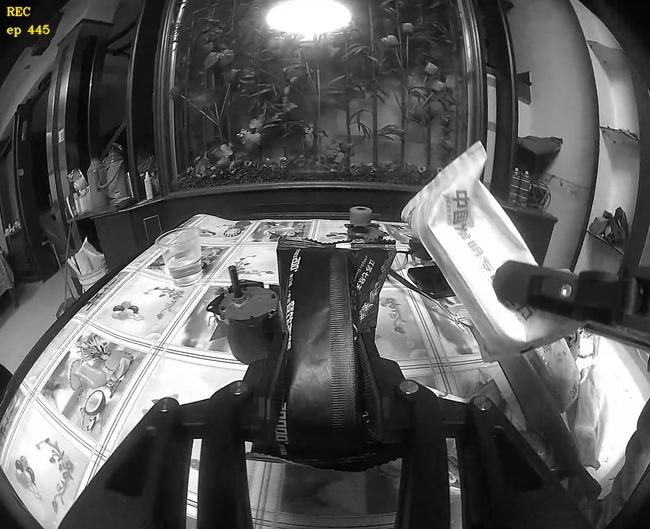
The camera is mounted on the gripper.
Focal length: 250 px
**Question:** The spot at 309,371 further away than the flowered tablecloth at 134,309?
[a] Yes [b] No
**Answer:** b

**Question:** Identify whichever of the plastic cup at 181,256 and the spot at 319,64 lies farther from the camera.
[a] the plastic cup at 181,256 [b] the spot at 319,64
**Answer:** b

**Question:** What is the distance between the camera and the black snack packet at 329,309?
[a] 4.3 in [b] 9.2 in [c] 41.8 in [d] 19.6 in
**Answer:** a

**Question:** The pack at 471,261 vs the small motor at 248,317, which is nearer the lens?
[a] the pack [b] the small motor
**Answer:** a

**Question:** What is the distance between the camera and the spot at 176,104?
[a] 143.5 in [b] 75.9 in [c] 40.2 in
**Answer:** c

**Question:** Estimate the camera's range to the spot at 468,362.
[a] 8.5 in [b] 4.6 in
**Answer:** a

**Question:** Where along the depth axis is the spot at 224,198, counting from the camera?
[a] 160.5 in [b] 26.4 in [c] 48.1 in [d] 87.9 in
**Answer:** c

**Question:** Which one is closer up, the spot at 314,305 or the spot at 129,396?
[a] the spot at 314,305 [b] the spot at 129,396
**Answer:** a

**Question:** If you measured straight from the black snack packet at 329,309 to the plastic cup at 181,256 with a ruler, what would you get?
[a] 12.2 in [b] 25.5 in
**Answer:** a

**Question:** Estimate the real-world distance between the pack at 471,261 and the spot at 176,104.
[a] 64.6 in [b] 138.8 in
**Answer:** a

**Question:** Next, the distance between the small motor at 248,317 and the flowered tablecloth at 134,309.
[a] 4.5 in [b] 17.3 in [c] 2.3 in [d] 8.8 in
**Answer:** d

